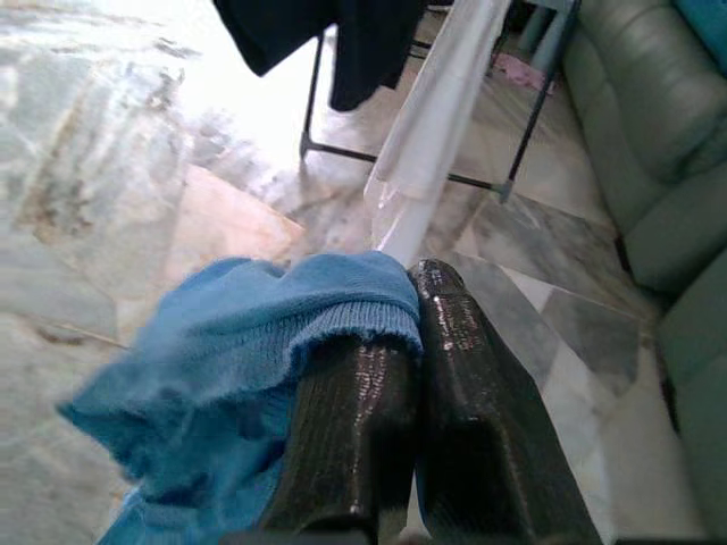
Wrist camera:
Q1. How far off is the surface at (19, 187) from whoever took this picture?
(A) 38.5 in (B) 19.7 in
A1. A

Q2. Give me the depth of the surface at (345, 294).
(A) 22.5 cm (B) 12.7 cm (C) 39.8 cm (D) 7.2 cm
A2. D

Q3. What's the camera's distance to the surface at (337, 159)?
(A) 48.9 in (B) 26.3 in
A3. A

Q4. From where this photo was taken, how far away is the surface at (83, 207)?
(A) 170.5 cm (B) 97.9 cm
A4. B

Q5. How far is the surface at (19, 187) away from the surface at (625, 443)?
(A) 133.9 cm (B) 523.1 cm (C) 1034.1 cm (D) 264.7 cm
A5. A

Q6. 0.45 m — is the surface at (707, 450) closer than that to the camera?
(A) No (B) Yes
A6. A

